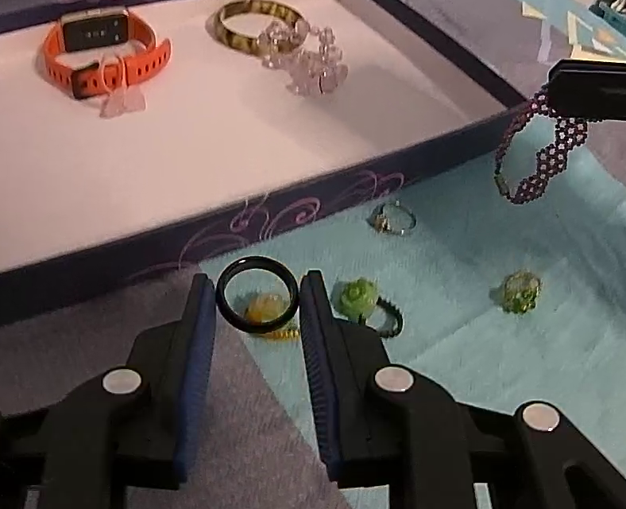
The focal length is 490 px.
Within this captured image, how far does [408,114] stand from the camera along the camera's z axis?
271 mm

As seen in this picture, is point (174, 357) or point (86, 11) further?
point (86, 11)

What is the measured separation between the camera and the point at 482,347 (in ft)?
0.623

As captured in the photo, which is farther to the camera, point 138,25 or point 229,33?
point 229,33

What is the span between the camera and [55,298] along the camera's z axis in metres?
0.156

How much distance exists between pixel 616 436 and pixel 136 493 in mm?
187

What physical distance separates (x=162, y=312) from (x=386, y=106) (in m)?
0.174

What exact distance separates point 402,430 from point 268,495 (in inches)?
3.39

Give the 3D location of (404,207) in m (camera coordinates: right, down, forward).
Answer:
(0.043, -0.021, 0.227)

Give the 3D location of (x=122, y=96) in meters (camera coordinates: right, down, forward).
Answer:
(-0.094, -0.077, 0.220)

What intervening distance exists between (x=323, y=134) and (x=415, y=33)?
0.121 meters

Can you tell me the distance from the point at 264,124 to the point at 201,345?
0.167 metres

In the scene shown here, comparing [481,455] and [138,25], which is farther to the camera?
[138,25]

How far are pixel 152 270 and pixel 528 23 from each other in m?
0.415

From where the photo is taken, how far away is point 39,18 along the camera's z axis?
0.231m

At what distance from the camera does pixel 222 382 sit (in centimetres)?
16.3

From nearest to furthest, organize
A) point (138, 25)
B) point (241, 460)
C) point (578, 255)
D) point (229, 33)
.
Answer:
point (241, 460)
point (578, 255)
point (138, 25)
point (229, 33)

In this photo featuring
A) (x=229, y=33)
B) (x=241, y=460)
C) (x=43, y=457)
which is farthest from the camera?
(x=229, y=33)

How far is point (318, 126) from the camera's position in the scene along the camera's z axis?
0.249 meters

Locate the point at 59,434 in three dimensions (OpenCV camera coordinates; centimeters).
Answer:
(-3.8, 3.0, 6.6)

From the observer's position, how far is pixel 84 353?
0.513ft

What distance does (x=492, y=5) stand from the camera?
404 millimetres

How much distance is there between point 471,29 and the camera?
0.359 m
